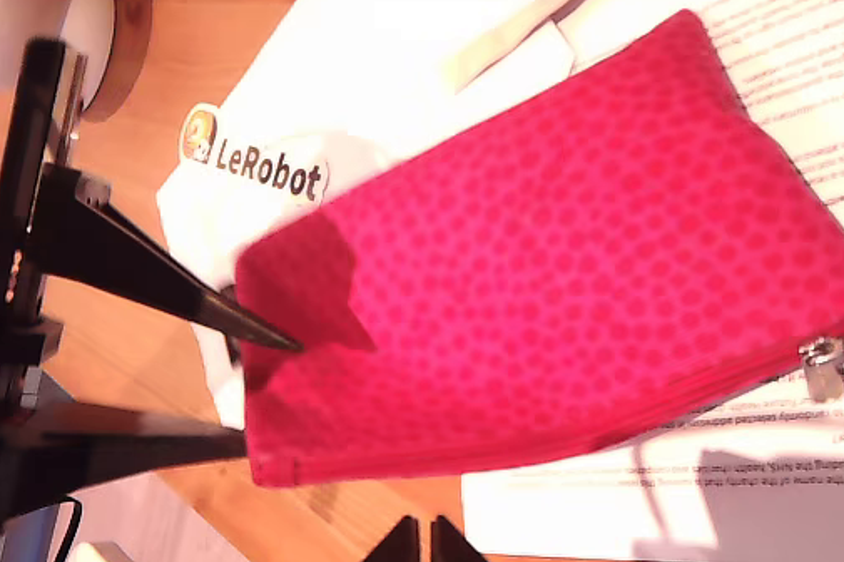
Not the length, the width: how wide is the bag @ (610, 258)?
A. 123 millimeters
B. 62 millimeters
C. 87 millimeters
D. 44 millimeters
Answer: A
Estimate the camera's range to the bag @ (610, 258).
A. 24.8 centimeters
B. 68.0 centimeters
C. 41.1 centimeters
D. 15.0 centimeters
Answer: A
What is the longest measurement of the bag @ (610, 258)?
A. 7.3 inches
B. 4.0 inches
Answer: A
